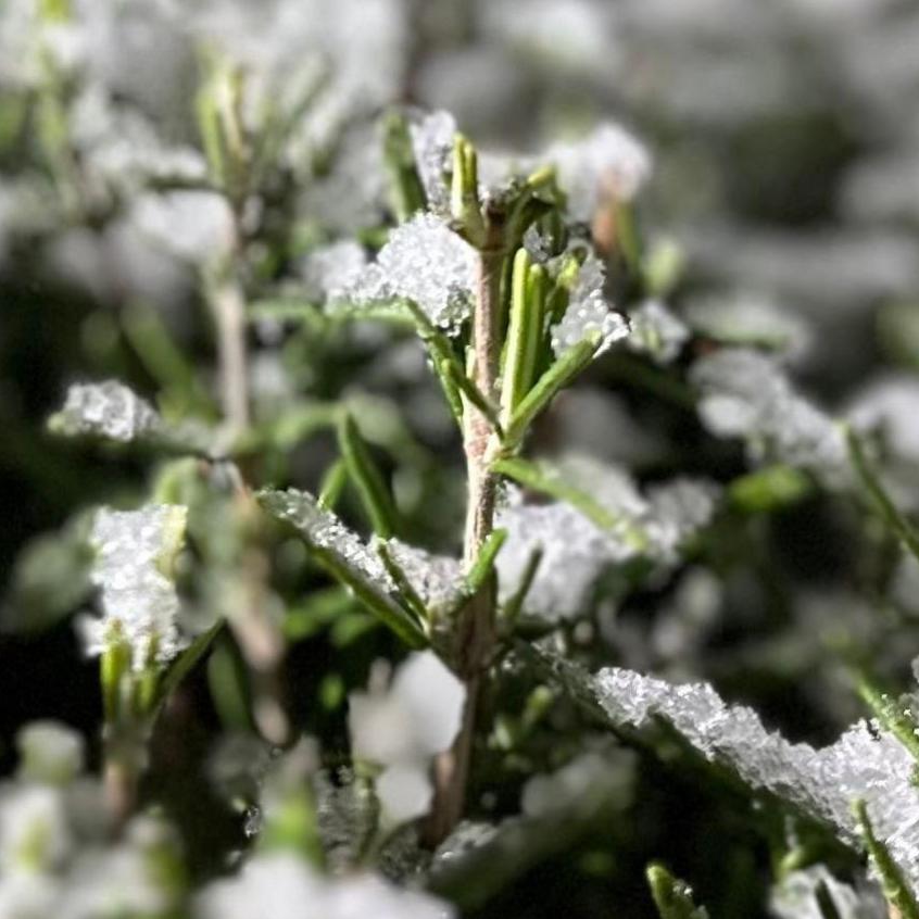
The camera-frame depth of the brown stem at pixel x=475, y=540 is 8.5in.
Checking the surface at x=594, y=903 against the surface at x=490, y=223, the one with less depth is the surface at x=490, y=223.
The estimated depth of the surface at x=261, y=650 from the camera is 10.3in.
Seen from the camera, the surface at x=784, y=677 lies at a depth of 10.8in.
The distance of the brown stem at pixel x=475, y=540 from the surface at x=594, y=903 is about 1.8in.
